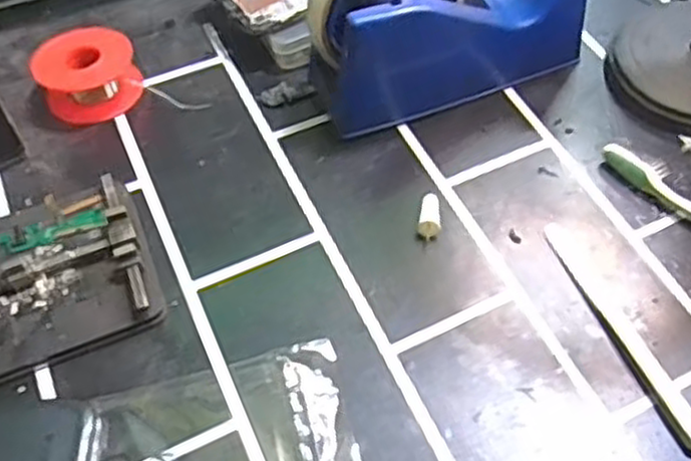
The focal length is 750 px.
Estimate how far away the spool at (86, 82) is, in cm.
43.1
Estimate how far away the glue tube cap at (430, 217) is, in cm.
38.8
